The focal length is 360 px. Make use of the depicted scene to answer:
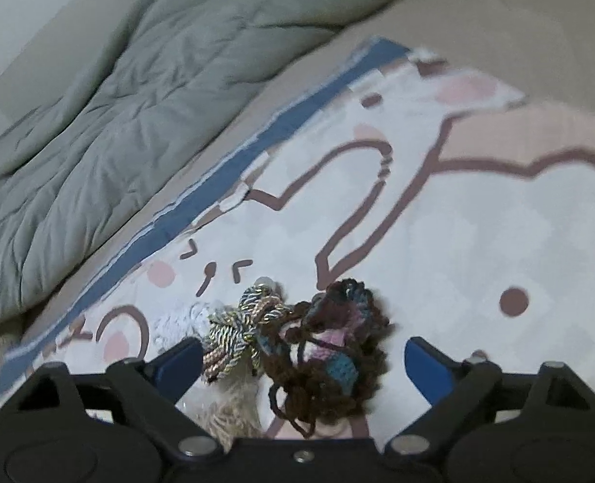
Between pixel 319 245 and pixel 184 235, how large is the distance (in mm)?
170

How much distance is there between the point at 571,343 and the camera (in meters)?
0.159

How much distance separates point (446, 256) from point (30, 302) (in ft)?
2.285

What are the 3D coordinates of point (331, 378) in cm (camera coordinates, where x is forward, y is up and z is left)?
(18.9, -7.5, -1.9)

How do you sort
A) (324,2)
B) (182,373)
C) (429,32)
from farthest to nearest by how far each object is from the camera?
1. (324,2)
2. (429,32)
3. (182,373)

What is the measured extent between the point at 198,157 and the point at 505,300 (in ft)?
1.550

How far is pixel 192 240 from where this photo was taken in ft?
1.266

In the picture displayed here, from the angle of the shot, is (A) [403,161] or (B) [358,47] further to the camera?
(B) [358,47]

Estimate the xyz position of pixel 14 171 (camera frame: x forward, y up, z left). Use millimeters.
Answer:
(665, 174, 679)

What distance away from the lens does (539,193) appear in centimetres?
21.5

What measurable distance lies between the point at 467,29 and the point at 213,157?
1.306 feet

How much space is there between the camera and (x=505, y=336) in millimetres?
184

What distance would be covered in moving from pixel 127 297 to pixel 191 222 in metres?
0.118

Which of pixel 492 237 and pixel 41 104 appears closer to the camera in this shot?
pixel 492 237

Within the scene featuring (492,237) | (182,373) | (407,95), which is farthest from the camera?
(407,95)

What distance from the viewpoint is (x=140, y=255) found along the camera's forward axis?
0.444 metres

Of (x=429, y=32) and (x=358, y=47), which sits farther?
(x=358, y=47)

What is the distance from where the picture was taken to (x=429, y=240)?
0.809ft

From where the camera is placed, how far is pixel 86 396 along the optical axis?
7.5 centimetres

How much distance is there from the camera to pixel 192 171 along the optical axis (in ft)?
1.707

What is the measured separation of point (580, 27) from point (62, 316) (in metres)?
0.852

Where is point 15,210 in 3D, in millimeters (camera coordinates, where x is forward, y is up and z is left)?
(581, 69, 583)

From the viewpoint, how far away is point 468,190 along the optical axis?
0.247m
